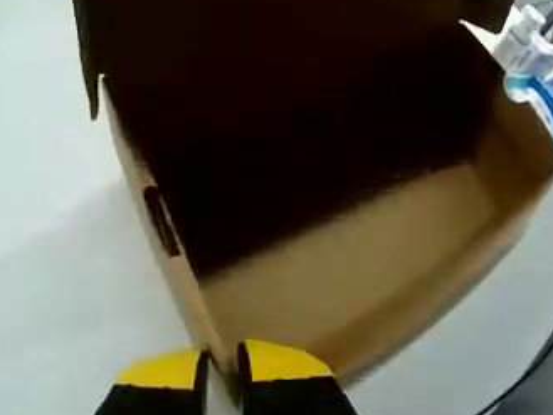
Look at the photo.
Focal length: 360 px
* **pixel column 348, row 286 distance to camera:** 21.8 centimeters.
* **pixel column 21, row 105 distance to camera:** 21.6 centimeters.
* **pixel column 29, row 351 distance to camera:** 15.5 centimeters.
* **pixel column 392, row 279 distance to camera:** 22.7 centimeters.
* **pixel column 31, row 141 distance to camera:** 20.7 centimeters.
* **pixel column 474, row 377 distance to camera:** 21.7 centimeters.
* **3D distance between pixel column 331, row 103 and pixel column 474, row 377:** 24.0 centimeters.
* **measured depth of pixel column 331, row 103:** 26.5 centimeters.
